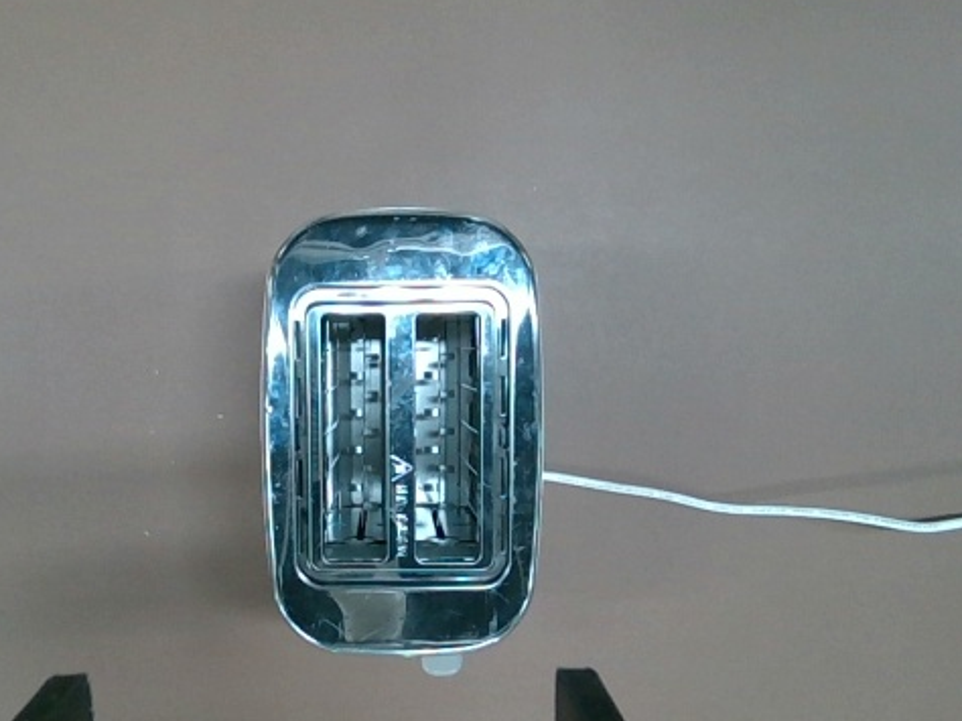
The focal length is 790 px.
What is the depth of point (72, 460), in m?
0.619
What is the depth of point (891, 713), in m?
0.621
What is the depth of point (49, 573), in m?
0.626
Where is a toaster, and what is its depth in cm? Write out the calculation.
Position in the image: (400, 447)
Opposite edges: (397, 209), (407, 652)
Size in the image = sqrt((407 - 397)**2 + (652 - 209)**2) = 443 px
Real size ~ 24.6 cm
Depth = focal length * real size / size in the image = 790 * 24.6 / 443 = 43.9 cm
